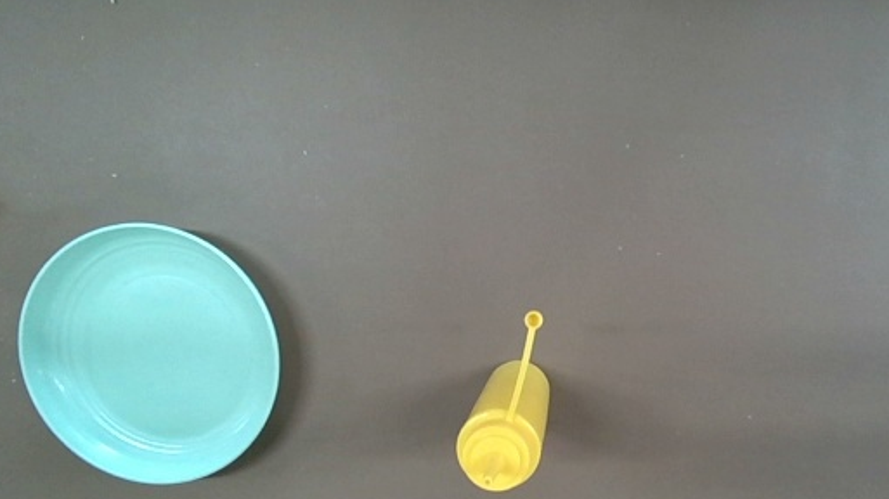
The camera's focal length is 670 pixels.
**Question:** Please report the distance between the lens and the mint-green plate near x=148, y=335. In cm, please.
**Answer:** Roughly 51.4 cm

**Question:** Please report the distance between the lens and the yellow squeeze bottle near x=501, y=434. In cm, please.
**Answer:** Roughly 36.6 cm

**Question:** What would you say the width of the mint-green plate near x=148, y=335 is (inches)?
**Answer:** Roughly 7.7 in

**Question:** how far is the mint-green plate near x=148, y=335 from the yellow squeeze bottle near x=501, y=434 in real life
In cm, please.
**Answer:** Roughly 32.4 cm

